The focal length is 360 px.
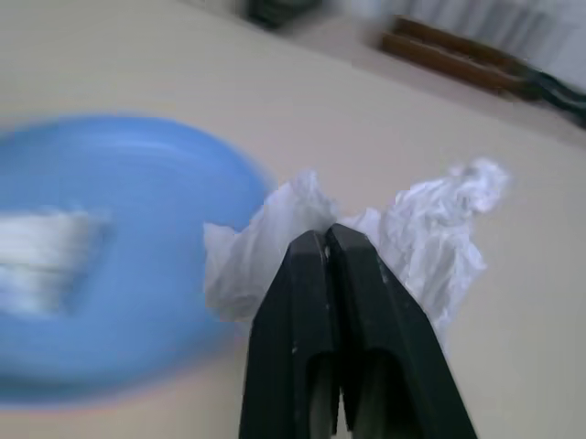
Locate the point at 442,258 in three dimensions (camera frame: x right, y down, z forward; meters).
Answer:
(0.046, 0.012, 0.108)

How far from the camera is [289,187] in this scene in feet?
0.370

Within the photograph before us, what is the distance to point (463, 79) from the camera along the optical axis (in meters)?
0.507

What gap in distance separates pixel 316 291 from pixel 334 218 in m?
0.038

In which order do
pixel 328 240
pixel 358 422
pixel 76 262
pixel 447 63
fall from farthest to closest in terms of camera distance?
pixel 447 63 > pixel 76 262 > pixel 328 240 > pixel 358 422

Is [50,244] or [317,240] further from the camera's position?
[50,244]

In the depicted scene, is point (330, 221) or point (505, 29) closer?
point (330, 221)

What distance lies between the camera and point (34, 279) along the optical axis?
0.179m

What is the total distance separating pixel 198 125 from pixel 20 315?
0.187m

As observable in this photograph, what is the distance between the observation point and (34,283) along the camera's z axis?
0.581ft

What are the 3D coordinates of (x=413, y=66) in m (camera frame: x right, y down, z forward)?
(0.179, -0.215, 0.512)

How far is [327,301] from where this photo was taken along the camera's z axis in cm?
6.4

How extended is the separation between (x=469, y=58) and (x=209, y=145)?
490 mm

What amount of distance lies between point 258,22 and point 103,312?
0.437 m

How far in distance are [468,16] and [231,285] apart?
627mm

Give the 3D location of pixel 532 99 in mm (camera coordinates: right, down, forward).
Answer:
(353, -170, 515)

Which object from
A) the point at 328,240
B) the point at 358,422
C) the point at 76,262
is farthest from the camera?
the point at 76,262

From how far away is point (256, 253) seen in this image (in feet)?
0.361

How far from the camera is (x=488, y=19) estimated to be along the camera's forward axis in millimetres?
547

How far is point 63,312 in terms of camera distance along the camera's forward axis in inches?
6.74

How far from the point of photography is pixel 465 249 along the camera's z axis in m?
0.108

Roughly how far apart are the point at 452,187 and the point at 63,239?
0.641ft

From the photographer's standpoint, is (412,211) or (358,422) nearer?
(358,422)
